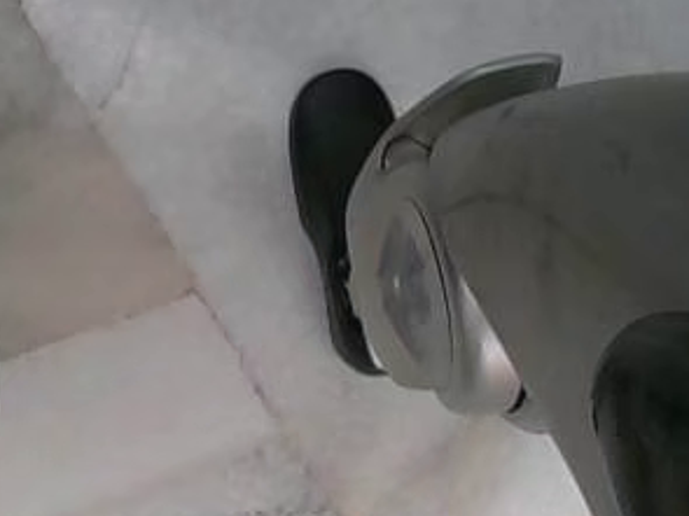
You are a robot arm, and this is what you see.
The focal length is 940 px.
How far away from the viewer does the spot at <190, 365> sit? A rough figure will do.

Around 0.58 m.

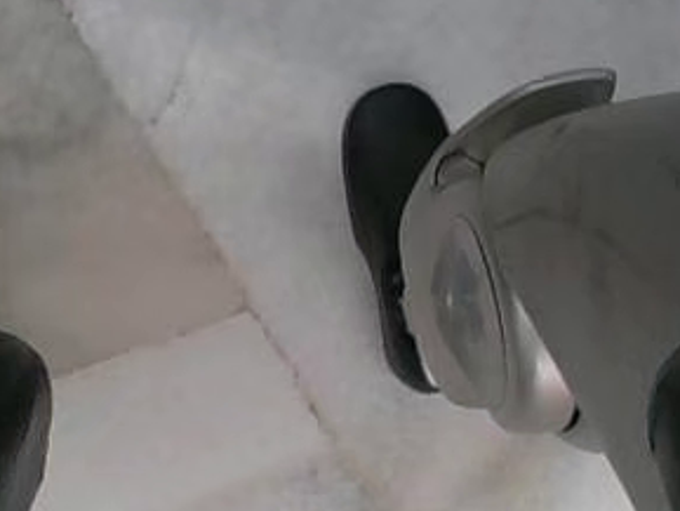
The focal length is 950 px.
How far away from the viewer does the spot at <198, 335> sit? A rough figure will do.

Around 0.58 m.

